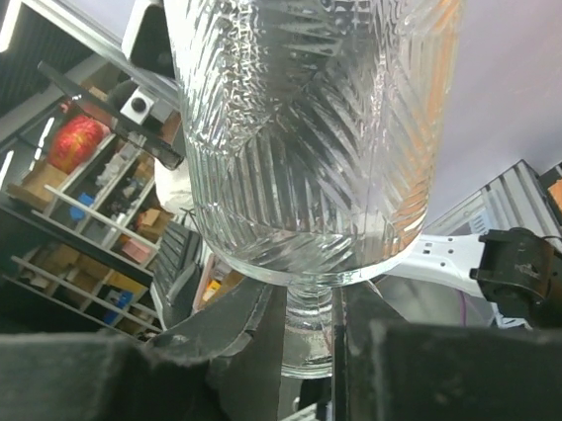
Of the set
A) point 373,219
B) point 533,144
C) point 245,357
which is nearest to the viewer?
point 245,357

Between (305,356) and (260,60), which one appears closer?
(260,60)

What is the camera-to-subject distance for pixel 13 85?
13.713ft

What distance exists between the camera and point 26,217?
13.739 ft

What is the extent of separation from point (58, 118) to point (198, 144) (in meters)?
4.928

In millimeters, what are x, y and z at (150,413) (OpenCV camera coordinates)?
(-13, 20, 44)

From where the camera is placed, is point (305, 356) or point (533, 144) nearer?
point (305, 356)

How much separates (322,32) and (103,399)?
2.41 inches

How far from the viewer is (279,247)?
0.314ft

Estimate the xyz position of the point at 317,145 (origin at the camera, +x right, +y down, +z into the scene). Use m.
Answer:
(0.007, -0.013, 0.082)

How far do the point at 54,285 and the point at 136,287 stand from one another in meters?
0.751

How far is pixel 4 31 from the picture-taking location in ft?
12.263

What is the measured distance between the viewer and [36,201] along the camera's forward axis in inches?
165.86

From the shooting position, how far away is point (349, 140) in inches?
3.21

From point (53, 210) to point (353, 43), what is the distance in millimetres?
4679

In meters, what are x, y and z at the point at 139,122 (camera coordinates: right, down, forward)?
(-0.233, -0.147, 0.728)

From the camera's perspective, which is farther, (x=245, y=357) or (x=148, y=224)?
(x=148, y=224)

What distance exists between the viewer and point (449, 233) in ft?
2.529

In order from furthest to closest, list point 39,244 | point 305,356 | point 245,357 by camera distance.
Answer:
1. point 39,244
2. point 305,356
3. point 245,357

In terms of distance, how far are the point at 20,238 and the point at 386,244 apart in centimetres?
480.2

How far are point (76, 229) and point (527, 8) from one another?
4.380m

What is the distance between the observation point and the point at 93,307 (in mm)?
4478

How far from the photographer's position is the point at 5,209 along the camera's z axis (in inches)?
163.63
